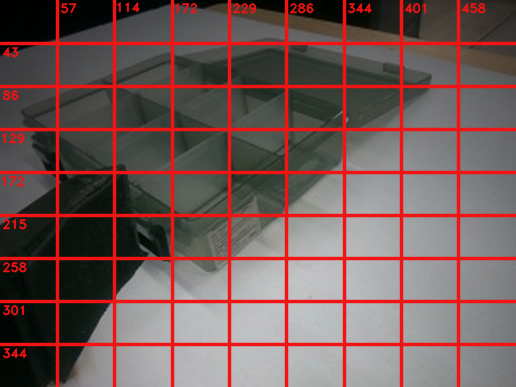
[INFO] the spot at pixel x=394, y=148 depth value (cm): 27.9
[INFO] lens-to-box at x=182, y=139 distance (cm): 28.4
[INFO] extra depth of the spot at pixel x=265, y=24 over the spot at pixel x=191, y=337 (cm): 34.0
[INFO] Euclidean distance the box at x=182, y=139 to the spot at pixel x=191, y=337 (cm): 14.4
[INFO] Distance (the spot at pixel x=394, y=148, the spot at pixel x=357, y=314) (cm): 14.3
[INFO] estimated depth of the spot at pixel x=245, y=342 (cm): 18.1
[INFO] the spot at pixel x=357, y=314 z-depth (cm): 18.2
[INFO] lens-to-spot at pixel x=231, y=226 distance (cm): 20.2
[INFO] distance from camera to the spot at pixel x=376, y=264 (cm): 20.3
